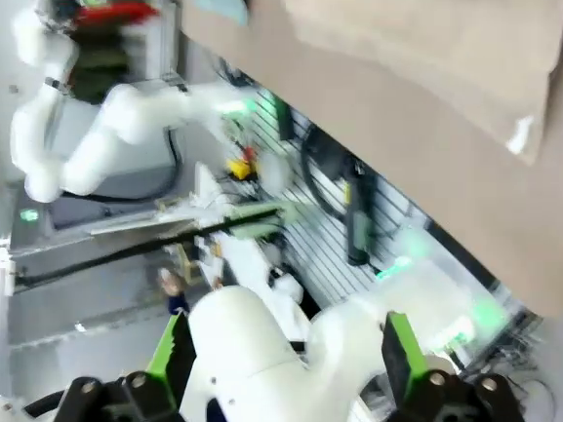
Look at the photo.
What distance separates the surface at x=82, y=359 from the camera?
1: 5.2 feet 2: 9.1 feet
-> 2
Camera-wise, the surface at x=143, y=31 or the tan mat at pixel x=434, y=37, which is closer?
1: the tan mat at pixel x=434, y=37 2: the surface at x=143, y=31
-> 1
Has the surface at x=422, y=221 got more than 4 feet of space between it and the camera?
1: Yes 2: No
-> 2
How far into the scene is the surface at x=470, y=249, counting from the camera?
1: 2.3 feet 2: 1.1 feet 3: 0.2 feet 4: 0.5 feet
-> 2
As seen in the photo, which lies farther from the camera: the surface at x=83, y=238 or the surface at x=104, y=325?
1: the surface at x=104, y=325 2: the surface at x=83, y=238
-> 2
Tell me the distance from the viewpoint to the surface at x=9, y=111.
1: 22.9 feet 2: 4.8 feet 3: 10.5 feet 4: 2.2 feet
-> 3
